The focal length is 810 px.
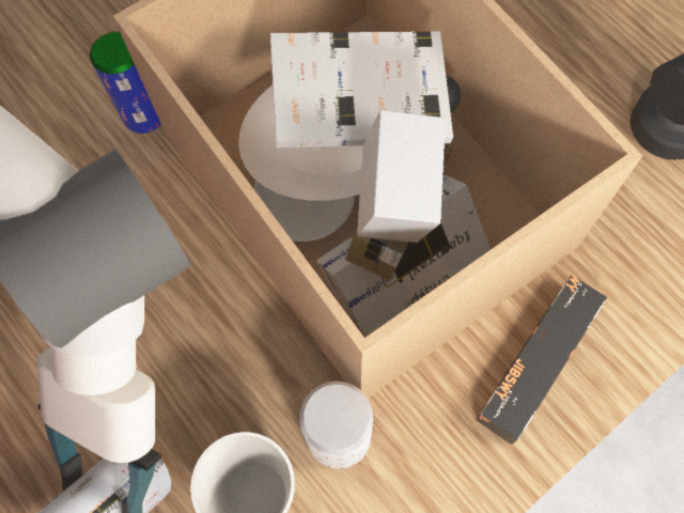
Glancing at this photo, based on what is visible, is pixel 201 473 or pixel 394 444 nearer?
pixel 201 473

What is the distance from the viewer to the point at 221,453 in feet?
2.456

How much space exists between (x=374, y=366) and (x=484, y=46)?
0.339 m

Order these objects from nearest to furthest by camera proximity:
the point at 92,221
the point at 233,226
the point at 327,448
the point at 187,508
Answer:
1. the point at 92,221
2. the point at 327,448
3. the point at 187,508
4. the point at 233,226

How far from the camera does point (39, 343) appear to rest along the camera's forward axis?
87.6cm

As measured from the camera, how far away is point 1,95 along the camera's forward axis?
0.988 metres

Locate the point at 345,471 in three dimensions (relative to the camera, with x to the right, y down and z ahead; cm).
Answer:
(0.4, 22.0, 82.3)

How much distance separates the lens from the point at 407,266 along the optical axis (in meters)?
0.833

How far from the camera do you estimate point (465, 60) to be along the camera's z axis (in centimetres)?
85.7

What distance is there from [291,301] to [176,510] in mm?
240

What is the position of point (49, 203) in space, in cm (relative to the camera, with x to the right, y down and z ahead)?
(-20.2, -3.7, 55.8)

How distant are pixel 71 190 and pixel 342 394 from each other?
12.00 inches

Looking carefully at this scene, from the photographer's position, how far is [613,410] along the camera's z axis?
841mm

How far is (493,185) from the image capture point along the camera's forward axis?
3.054 ft

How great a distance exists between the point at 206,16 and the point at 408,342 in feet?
1.291

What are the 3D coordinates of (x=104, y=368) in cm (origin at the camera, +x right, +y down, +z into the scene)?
(-18.2, 8.6, 61.8)

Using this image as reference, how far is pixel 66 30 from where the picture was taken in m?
1.020

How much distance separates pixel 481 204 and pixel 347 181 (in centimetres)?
17.0

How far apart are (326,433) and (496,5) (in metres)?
0.425

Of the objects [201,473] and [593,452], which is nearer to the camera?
[201,473]

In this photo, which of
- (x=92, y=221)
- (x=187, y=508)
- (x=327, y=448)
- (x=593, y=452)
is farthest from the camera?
(x=593, y=452)

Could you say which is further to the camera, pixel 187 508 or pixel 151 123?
pixel 151 123

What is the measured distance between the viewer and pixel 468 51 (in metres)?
0.841
